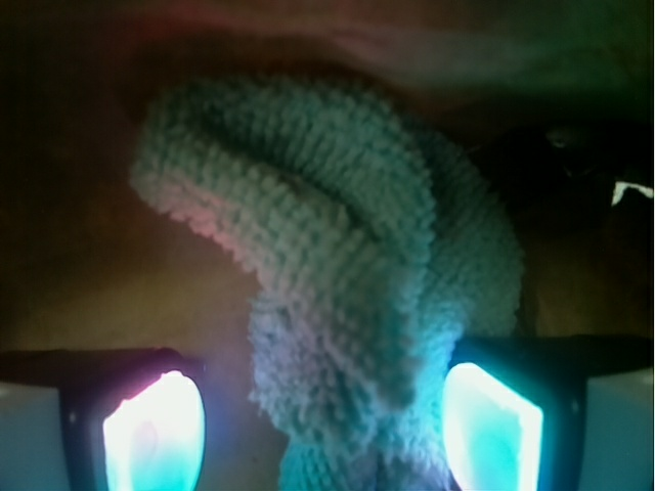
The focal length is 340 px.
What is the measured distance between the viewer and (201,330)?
6.6cm

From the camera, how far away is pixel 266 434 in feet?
0.22

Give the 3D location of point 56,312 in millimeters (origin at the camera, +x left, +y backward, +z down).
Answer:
(48, -61, 12)

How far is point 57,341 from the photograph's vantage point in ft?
0.20

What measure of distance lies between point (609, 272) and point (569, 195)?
18 millimetres

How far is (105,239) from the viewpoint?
0.06 metres

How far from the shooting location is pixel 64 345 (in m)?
0.06

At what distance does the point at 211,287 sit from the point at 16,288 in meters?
0.04

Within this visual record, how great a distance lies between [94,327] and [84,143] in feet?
0.11

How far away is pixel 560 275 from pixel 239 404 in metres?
0.07

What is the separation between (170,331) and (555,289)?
0.08 m

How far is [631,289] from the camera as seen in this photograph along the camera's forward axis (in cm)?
6.2

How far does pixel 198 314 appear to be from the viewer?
66mm

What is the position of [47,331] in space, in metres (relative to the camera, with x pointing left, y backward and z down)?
(0.050, -0.061, 0.016)

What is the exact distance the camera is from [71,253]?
0.197 ft

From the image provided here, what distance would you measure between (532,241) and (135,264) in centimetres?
7.8

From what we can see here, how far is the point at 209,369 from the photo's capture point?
0.07m

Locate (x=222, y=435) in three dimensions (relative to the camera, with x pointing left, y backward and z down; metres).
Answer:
(0.018, -0.067, 0.038)
